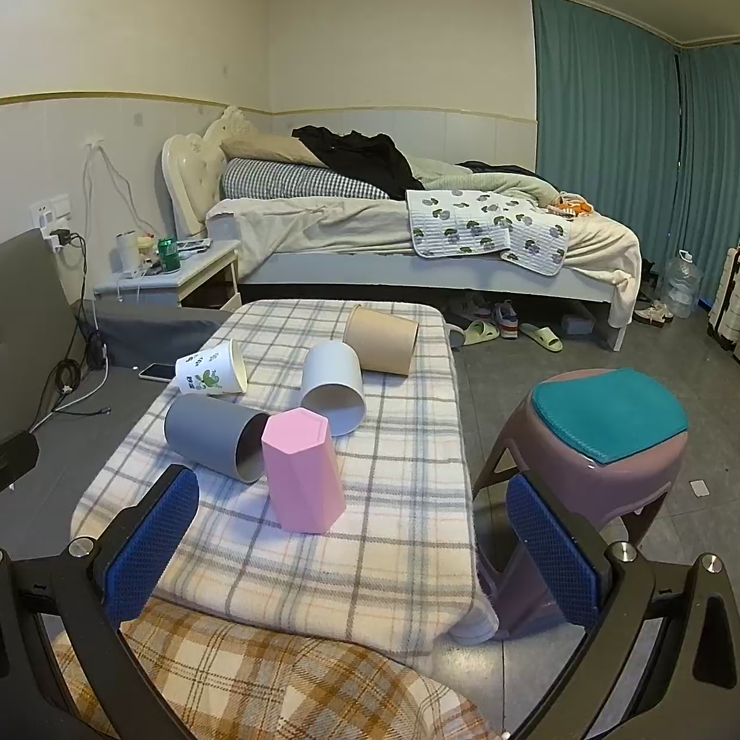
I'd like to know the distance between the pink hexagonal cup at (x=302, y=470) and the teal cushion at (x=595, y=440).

0.407 meters.

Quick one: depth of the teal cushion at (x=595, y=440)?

0.425 meters.

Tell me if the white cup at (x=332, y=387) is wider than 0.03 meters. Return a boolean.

True

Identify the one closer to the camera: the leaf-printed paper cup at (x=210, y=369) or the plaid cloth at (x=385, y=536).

The plaid cloth.

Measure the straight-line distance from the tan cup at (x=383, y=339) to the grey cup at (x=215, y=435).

0.237 meters.

